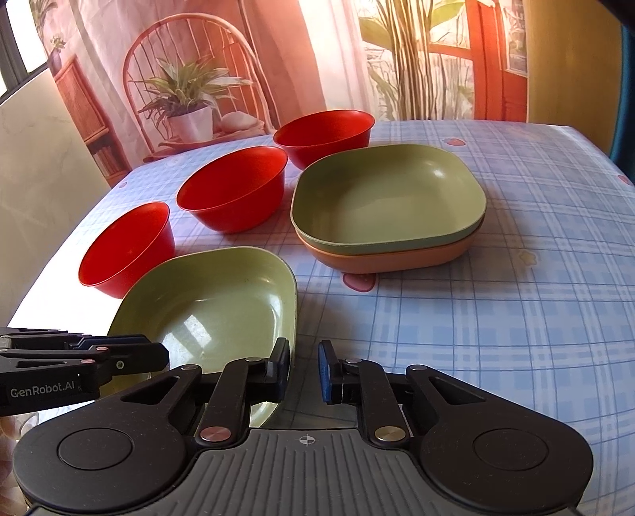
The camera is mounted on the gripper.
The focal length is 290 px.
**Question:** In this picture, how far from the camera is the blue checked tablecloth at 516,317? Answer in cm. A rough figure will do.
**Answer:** 16 centimeters

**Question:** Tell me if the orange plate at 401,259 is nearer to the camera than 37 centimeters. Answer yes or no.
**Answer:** yes

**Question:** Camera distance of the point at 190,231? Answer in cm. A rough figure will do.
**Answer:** 33 centimeters

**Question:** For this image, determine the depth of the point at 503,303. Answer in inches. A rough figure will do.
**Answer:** 7 inches

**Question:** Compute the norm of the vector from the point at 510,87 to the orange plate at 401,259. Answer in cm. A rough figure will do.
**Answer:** 46 centimeters

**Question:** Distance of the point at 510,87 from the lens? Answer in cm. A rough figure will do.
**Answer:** 34 centimeters

